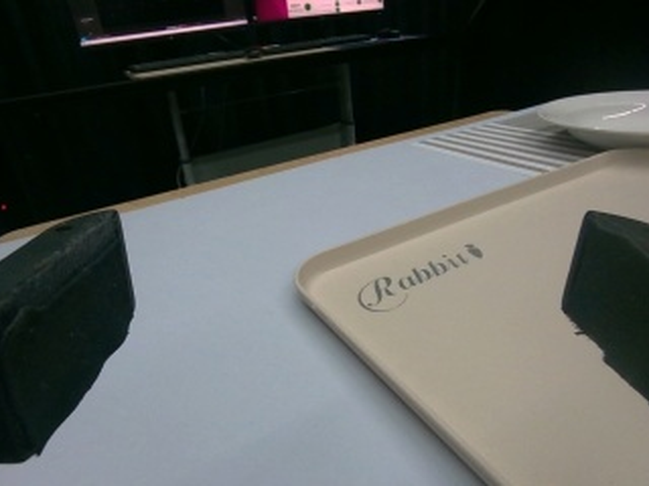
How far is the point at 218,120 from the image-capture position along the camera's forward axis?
186.4 cm

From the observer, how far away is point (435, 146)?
0.558 meters

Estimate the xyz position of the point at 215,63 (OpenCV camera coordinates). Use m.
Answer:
(-0.345, -0.570, 1.390)

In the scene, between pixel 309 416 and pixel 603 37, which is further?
pixel 603 37

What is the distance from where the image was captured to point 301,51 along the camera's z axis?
4.896 ft

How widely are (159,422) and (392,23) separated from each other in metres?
2.174

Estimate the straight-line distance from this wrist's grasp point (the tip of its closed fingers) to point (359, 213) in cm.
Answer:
28.9

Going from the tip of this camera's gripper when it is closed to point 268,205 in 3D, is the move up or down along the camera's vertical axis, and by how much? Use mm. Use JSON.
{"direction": "up", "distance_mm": 39}

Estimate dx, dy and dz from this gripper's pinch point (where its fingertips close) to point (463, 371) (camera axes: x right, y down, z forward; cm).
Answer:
(5.8, 5.9, 9.8)

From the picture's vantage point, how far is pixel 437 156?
52.3 centimetres

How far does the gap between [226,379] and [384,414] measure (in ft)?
0.272

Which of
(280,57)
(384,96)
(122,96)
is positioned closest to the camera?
(122,96)

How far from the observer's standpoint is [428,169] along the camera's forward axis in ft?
1.597

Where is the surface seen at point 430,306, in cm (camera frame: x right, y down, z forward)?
(6.2, 3.7, 25.7)

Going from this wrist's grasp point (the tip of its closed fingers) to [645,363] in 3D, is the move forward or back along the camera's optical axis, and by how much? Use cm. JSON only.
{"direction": "back", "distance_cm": 3.8}

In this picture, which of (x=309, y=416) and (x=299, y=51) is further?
(x=299, y=51)

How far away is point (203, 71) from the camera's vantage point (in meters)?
1.324

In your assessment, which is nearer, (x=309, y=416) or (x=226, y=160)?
(x=309, y=416)

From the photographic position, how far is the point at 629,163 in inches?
16.59

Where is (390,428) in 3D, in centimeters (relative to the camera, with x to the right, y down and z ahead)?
(2.8, 8.0, 18.9)

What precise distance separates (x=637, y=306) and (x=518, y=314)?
0.179 metres

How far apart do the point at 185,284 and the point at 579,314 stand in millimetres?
275

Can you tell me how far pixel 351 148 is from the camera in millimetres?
656

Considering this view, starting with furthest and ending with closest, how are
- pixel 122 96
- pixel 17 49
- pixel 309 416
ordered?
1. pixel 17 49
2. pixel 122 96
3. pixel 309 416

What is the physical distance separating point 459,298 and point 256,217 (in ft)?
0.708

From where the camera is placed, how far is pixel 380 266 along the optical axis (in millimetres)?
304

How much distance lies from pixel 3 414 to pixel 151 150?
190.8cm
